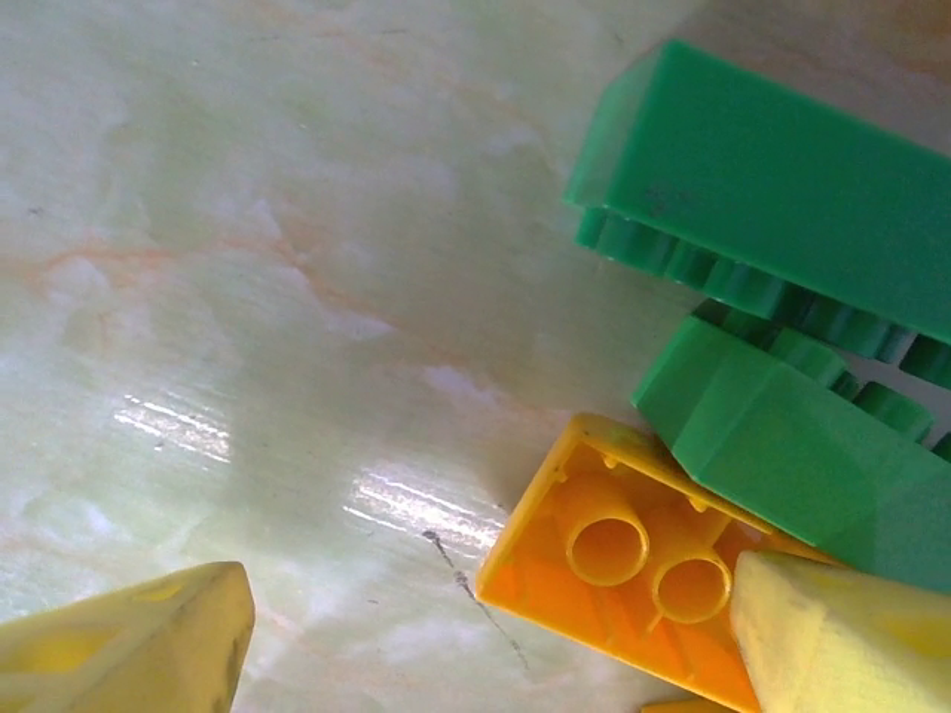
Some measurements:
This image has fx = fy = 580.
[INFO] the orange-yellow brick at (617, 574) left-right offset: right 1.9 cm
